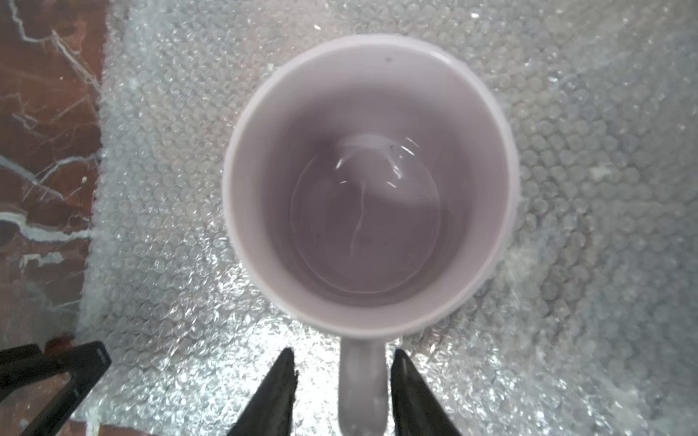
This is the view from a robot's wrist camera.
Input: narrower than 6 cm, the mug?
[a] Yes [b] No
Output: [b]
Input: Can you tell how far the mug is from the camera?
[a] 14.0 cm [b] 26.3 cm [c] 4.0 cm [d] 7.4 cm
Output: [a]
